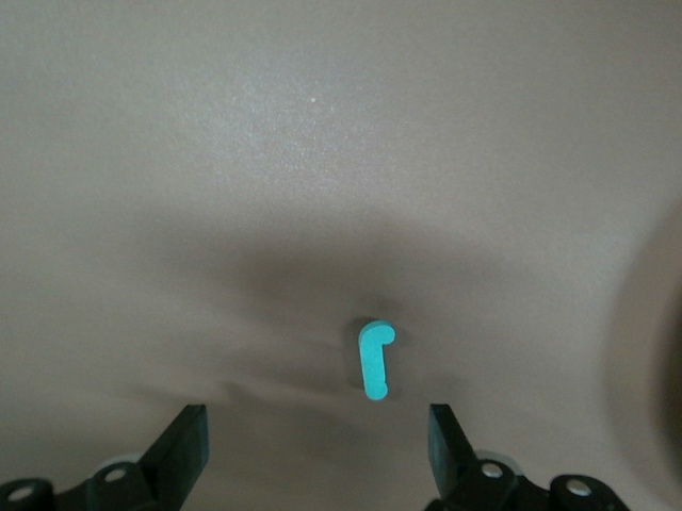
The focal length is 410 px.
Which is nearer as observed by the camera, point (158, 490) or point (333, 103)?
point (158, 490)

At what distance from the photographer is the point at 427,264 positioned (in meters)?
0.175

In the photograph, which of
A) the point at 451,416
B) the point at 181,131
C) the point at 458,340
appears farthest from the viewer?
the point at 458,340

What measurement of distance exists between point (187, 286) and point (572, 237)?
0.165 metres

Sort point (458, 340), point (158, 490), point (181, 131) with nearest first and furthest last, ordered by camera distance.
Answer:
point (158, 490) → point (181, 131) → point (458, 340)

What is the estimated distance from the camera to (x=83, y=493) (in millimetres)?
105

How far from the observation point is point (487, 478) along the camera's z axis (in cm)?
10.3

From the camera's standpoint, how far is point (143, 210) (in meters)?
0.164

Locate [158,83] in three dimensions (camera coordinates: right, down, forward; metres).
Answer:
(-0.072, -0.068, 0.158)

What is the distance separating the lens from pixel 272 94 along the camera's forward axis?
0.527 ft

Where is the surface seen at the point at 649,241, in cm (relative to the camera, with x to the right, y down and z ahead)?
(13.4, -0.8, 17.9)

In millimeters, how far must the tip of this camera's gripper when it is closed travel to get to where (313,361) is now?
23

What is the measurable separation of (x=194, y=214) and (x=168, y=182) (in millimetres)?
16

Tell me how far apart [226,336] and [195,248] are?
0.129 feet

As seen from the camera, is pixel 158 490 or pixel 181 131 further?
pixel 181 131

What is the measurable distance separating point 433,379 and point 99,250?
0.151 meters

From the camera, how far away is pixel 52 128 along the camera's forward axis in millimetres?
158

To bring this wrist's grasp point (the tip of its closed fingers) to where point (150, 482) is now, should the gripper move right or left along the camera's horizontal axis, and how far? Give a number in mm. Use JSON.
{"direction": "left", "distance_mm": 43}

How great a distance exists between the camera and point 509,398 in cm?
18.7

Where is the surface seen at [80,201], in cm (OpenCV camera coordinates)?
(-10.5, -2.3, 16.2)

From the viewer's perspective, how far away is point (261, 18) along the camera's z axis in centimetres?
15.6

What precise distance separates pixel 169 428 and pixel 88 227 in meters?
0.088

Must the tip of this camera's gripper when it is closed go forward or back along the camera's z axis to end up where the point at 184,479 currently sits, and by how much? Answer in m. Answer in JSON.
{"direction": "back", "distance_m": 0.032}

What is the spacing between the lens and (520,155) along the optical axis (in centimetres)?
17.0

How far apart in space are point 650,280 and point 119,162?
230 millimetres

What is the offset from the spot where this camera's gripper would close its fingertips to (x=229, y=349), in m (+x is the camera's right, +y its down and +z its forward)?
(-0.038, -0.024, 0.011)

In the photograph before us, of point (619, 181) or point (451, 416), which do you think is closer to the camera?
point (451, 416)
